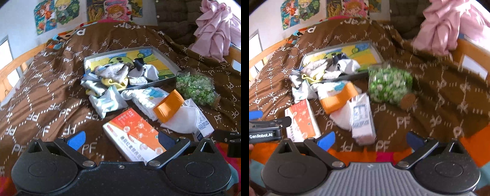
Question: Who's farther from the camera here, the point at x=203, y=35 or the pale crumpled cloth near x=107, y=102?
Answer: The point at x=203, y=35.

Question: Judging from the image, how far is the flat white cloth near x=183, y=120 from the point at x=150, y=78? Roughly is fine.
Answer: Roughly 21cm in a straight line.

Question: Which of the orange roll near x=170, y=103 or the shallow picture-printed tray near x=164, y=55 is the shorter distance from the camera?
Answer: Looks like the orange roll.

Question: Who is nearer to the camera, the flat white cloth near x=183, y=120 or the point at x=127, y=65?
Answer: The flat white cloth near x=183, y=120 is closer to the camera.

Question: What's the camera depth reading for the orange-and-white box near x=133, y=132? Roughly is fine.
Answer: It's 22cm away.

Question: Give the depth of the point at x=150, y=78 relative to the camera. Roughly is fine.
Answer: Roughly 39cm from the viewpoint.

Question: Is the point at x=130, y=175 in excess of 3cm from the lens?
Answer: yes

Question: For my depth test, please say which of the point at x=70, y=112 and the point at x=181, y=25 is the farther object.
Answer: It's the point at x=181, y=25.

